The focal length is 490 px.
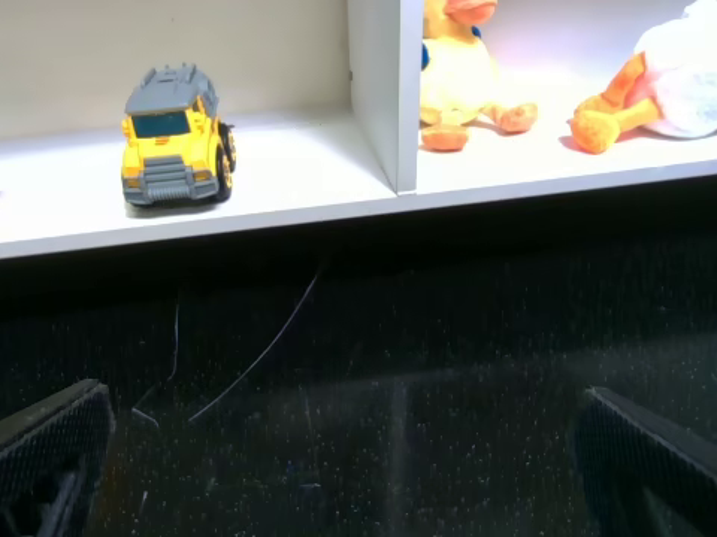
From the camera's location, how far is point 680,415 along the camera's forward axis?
0.280 meters

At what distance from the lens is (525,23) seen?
0.410m

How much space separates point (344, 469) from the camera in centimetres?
25.2

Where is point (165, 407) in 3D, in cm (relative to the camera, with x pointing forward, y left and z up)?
(28.2, 11.7, -8.5)

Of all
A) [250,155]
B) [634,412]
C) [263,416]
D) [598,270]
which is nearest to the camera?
[634,412]

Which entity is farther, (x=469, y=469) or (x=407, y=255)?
(x=407, y=255)

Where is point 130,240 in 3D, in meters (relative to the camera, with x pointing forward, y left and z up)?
(0.288, 0.141, 0.017)

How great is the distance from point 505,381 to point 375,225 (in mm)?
197

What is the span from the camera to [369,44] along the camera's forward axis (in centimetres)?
33.9

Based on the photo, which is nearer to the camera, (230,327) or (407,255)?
(230,327)

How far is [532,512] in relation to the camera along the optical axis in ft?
0.771

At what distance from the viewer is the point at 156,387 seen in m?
0.296

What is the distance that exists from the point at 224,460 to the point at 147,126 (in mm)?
193

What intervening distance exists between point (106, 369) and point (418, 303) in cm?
22.2

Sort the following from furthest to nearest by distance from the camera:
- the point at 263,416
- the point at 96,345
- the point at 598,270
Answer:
the point at 598,270
the point at 96,345
the point at 263,416

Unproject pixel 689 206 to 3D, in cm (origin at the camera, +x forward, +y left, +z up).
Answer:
(46.3, -29.6, 5.6)

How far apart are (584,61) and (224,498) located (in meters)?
0.437

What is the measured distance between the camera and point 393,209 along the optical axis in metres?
0.309

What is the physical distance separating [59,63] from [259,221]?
0.874 feet

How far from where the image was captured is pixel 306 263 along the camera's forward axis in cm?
40.3

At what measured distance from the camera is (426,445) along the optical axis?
10.39 inches

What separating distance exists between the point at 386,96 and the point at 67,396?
26.4 centimetres

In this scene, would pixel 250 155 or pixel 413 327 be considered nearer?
pixel 413 327
